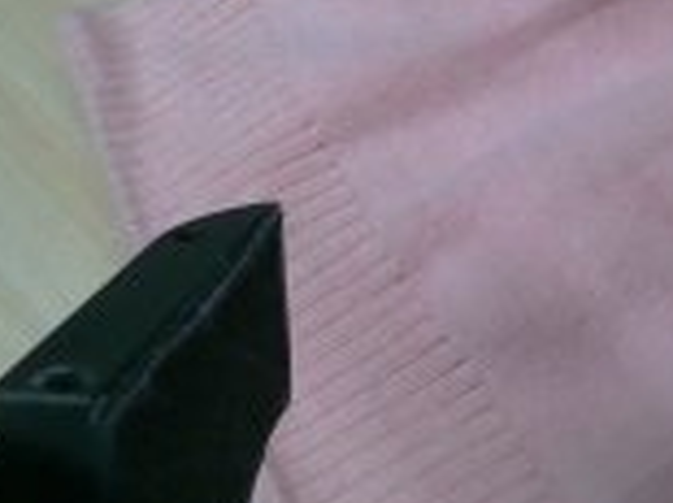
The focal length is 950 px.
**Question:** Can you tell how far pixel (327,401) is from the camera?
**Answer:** About 7.5 in

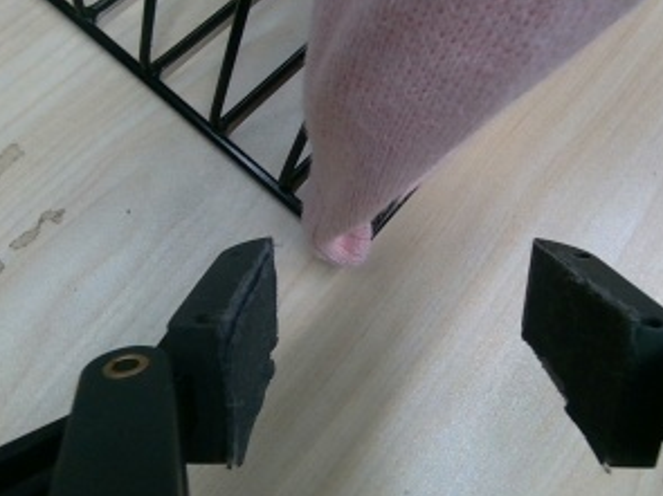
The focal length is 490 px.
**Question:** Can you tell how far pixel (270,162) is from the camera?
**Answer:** About 6.8 in

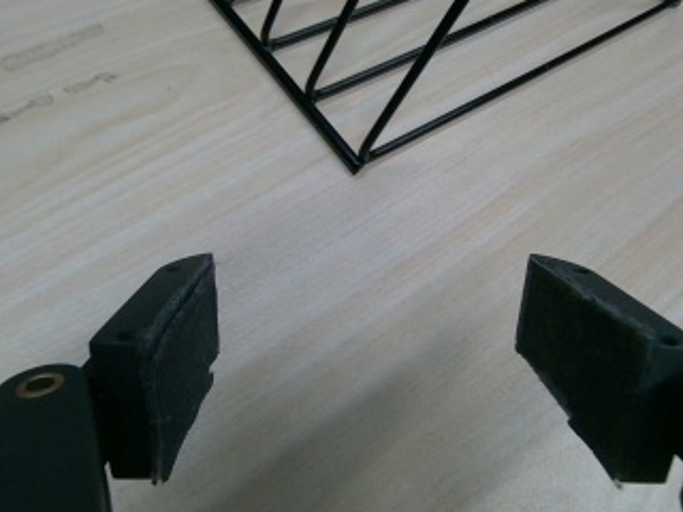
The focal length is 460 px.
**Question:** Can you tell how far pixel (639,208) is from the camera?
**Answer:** About 6.6 in

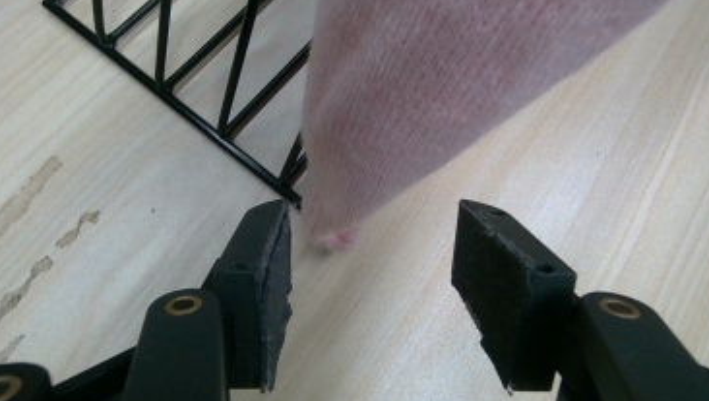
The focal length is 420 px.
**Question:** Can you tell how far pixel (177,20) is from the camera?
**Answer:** About 7.2 in

